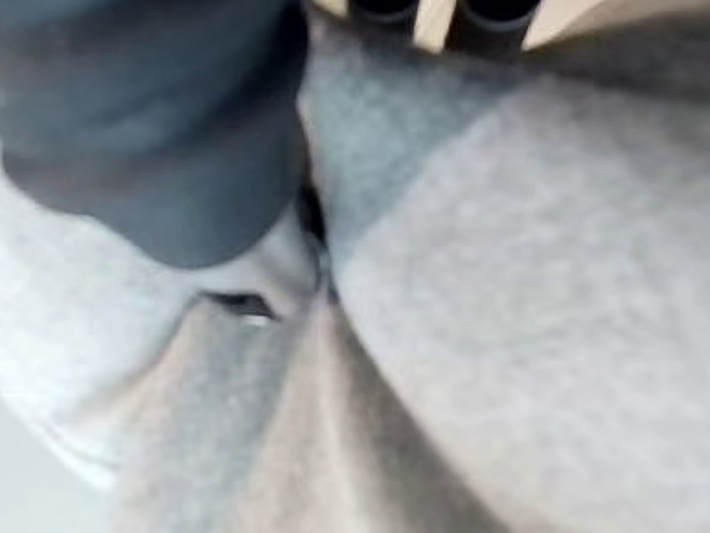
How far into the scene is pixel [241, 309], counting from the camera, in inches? About 4.4 in.
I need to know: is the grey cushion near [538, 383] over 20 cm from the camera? Nope.
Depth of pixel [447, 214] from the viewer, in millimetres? About 97 mm.
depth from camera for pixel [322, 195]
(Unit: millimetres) About 106 mm.
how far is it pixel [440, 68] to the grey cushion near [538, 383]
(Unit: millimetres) About 57 mm.
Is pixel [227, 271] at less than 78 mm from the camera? Nope.
